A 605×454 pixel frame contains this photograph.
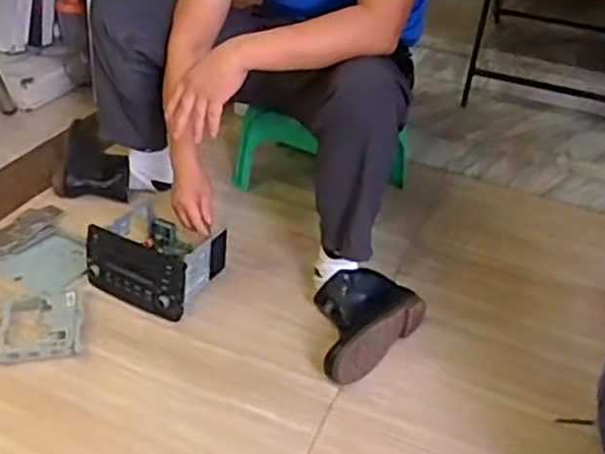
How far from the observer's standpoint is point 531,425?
1.10 meters

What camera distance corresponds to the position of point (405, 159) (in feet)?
5.21

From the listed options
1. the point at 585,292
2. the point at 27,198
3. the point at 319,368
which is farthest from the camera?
the point at 27,198

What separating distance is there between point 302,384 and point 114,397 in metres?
0.29

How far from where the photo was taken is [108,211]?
4.688ft

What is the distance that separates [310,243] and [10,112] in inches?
35.90

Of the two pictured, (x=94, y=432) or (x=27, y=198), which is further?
(x=27, y=198)

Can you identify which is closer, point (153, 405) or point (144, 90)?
point (153, 405)

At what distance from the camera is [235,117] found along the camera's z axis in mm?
1707

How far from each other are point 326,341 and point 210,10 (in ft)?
2.06

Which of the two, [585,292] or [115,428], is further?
[585,292]

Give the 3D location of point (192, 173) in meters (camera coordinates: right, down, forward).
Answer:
(-0.195, -0.099, 1.234)

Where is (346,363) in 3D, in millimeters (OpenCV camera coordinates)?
(70, 209, 1104)

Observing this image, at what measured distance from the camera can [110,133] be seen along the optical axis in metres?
1.43

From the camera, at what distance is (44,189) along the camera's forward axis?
58.47 inches

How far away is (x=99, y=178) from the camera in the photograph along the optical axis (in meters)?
1.50

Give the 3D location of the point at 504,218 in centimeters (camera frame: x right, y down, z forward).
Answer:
(43.5, -2.1, 146.8)

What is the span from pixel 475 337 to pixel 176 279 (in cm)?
54.2

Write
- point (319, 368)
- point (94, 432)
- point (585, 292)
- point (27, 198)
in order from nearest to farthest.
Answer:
point (94, 432) < point (319, 368) < point (585, 292) < point (27, 198)

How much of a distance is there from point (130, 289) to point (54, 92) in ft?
2.79

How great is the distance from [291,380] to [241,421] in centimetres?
11.1

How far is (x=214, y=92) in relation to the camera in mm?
1005

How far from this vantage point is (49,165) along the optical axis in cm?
152.0
